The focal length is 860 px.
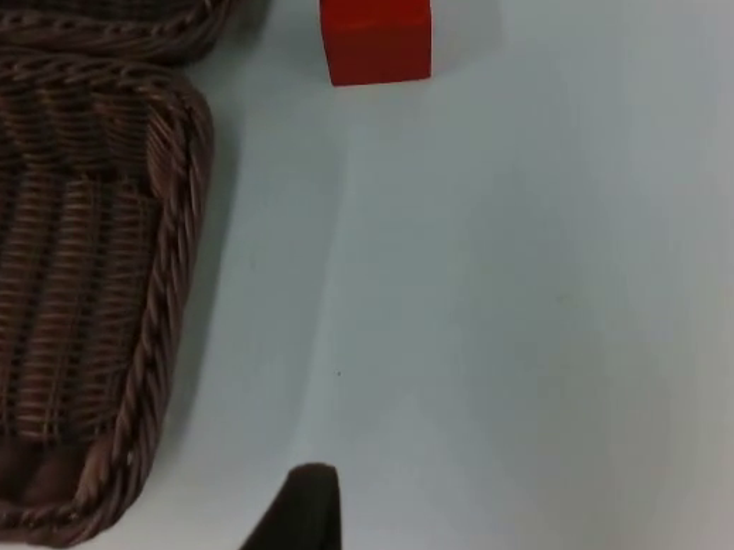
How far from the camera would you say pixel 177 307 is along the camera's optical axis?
13.37 inches

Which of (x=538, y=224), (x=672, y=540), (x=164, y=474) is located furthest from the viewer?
(x=538, y=224)

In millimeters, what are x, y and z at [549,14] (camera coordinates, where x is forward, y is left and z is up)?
(438, -92, 131)

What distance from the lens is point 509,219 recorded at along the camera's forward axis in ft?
1.323

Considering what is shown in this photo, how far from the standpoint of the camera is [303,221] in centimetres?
41.0

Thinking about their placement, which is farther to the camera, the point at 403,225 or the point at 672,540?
the point at 403,225

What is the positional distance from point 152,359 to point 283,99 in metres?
0.163

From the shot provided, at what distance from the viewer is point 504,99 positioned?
1.390 feet

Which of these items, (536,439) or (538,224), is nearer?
(536,439)

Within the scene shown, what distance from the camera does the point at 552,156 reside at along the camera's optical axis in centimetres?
41.2

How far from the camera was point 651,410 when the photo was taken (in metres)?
0.370

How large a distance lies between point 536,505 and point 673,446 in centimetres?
6.4

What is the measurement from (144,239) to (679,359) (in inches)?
9.63

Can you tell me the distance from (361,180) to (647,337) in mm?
150

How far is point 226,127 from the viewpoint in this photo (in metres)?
0.429

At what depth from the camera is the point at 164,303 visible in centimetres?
33.7

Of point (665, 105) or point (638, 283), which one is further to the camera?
point (665, 105)

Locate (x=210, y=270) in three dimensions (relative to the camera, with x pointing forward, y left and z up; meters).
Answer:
(0.406, 0.074, 0.002)

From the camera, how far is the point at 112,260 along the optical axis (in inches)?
15.57

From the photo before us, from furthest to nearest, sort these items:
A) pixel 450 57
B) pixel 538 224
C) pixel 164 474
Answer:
pixel 450 57, pixel 538 224, pixel 164 474

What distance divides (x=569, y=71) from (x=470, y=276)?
0.118 m

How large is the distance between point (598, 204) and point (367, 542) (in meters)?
0.186

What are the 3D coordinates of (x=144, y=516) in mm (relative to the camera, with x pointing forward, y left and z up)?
(371, 95, -104)
